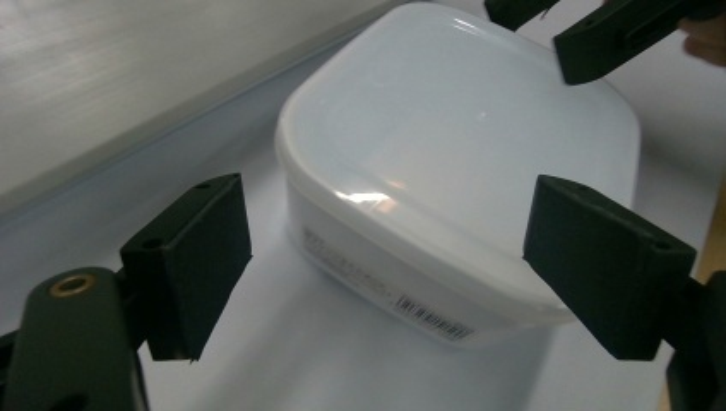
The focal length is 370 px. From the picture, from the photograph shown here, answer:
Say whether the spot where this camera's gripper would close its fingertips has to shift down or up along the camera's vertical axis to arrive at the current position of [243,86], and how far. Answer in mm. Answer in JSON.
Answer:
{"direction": "up", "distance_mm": 70}

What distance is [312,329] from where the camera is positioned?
143mm

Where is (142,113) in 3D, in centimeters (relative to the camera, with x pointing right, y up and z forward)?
(-9.9, 4.1, 16.7)

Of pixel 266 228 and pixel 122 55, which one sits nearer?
pixel 266 228

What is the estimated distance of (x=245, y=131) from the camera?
7.51 inches

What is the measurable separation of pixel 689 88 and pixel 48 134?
0.429 m

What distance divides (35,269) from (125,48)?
0.115 m

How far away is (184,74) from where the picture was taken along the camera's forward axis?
0.185 m

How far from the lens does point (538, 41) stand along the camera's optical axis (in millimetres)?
294

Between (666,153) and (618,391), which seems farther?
(666,153)

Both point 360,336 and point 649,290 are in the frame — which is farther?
point 360,336

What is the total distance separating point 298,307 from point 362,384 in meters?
0.037

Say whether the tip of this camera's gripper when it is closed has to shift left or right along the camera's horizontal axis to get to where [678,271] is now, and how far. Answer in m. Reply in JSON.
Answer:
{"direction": "right", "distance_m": 0.041}

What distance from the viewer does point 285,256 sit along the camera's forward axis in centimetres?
15.7

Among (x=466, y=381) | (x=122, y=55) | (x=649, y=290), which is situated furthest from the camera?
(x=122, y=55)

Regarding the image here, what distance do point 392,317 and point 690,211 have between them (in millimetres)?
201

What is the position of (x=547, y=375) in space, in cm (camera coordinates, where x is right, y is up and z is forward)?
(7.5, -7.0, 14.9)

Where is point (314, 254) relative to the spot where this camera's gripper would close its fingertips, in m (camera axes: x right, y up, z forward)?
(-0.030, -0.014, 0.039)

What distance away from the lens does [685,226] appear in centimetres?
21.2

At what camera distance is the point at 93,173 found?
0.521 ft

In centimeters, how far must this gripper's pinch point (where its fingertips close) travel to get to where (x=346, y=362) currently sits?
6.1

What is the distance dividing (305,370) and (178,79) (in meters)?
0.149

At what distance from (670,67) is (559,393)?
1.032 ft

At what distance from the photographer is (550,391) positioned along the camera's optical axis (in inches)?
5.76

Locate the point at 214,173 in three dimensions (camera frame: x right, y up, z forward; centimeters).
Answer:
(-6.8, 1.4, 17.3)

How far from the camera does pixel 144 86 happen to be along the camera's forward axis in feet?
0.577

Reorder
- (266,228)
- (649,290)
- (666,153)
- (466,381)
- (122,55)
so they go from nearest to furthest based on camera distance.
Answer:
(649,290) → (466,381) → (266,228) → (122,55) → (666,153)
